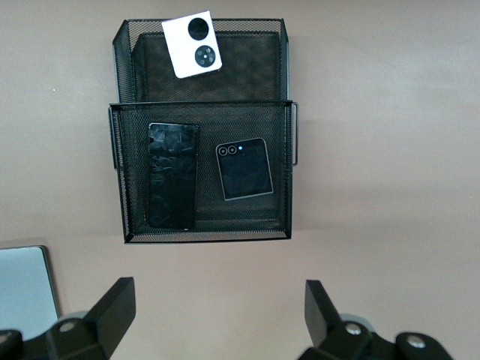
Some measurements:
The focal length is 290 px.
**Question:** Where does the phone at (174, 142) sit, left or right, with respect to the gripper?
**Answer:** left

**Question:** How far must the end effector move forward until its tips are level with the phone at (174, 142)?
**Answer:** 10.3 in

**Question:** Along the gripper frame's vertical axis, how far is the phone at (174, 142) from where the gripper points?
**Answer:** up by 3.4 in

